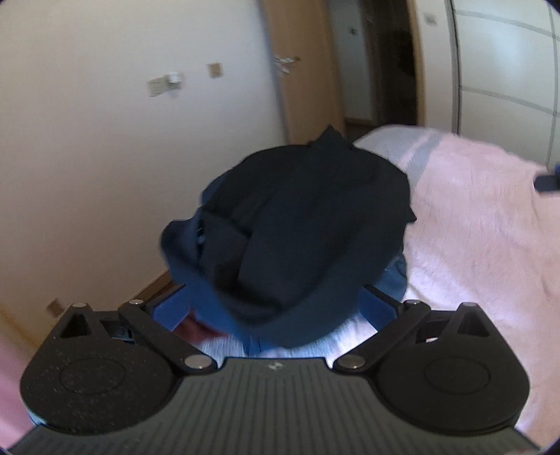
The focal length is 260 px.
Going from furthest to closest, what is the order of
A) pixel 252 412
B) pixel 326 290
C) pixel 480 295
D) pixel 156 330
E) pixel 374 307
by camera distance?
pixel 480 295, pixel 326 290, pixel 374 307, pixel 156 330, pixel 252 412

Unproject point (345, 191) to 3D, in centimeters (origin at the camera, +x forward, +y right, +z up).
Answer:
(36.1, 9.3, 5.9)

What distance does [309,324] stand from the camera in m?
0.324

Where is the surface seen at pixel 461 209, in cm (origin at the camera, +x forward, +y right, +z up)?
(68.1, 57.4, 7.9)

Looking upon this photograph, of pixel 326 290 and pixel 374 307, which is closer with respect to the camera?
pixel 374 307

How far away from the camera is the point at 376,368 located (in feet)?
0.204

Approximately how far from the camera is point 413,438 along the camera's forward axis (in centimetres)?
3.4

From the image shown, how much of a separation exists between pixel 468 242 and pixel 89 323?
2.567 ft

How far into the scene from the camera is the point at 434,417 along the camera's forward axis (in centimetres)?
3.8

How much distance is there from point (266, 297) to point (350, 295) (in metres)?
0.115

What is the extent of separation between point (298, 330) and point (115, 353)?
11.29 inches

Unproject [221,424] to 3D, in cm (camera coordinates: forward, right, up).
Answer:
(4.1, -1.2, -3.8)

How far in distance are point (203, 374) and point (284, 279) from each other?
0.262 meters

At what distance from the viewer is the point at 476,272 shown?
511 mm

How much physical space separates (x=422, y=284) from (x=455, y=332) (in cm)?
53.7

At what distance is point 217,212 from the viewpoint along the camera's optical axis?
0.382 m

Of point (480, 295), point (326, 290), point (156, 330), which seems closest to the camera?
point (156, 330)

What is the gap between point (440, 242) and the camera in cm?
60.6

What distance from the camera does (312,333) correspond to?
330mm

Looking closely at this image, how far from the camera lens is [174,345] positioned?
69 mm

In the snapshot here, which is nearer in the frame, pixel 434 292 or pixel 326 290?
pixel 326 290

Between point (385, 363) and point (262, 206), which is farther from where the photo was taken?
point (262, 206)

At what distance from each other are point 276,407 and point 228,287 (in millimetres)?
292
